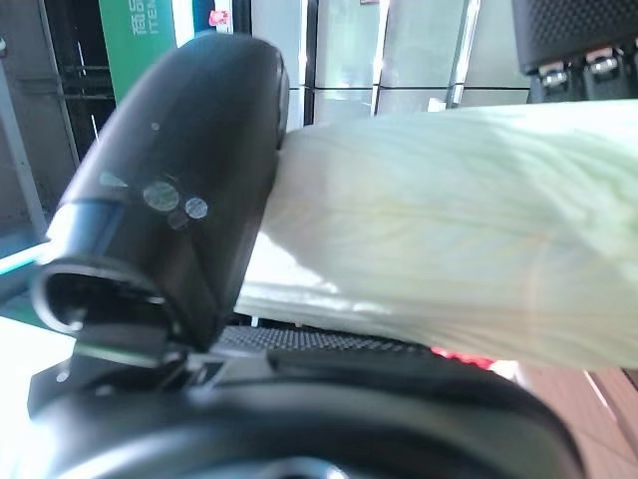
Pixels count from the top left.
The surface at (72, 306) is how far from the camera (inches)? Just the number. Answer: 2.3
